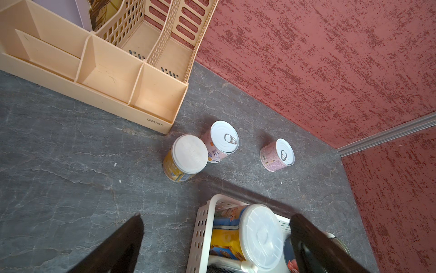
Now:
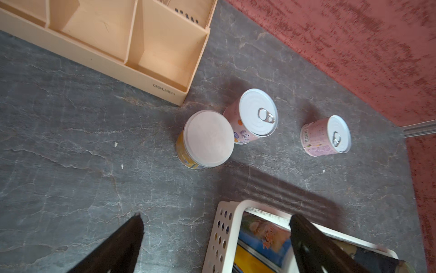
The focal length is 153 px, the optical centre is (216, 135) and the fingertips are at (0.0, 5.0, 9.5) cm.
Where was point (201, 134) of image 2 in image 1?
[184, 150]
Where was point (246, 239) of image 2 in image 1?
[219, 222]
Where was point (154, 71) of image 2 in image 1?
[146, 110]
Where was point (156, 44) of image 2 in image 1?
[148, 92]
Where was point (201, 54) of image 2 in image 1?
[183, 98]
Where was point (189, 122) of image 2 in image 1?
[175, 142]
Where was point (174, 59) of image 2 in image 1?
[161, 102]
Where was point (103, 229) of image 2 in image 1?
[103, 234]
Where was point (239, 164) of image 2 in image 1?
[214, 178]
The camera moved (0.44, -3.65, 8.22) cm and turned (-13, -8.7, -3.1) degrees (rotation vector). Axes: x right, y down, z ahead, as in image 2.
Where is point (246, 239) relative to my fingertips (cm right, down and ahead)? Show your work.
Match in image 1: (219, 222)
Lens distortion: small
Without the rotation = (219, 222) rotated by (13, 8.7, 3.1) degrees = (238, 182)
Parallax in y = 182 - 239 = -57 px
Pixels from centre = 182 - 135 = 47 px
Depth = (focal length × move down - pixels from centre × move ahead) / parallax = (153 × (-3.65) - 47 × 8.22) / (-57) = (-558.45 - 386.34) / (-57) = -944.79 / (-57) = 16.6 cm
Right of the camera ≈ 3.3 cm
Down from the camera ≈ 10.5 cm
From the fingertips = (right, down, depth) - fingertips = (3.3, 10.5, 16.6) - (0.0, 5.0, 9.5) = (3.3, 5.5, 7.1) cm
Between the fingers? no
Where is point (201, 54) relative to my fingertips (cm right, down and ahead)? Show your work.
Match in image 1: (183, 98)
Lens distortion: small
Without the rotation = (183, 98) rotated by (13, 8.7, 3.1) degrees = (208, 58)
Parallax in x = 208 - 201 = 7 px, too small to triangulate
Depth ≈ 19.7 cm
Right of the camera ≈ -1.9 cm
Down from the camera ≈ -9.8 cm
From the fingertips = (right, down, depth) - fingertips = (-1.9, -9.8, 19.7) - (0.0, 5.0, 9.5) = (-1.9, -14.8, 10.2) cm
Between the fingers? no
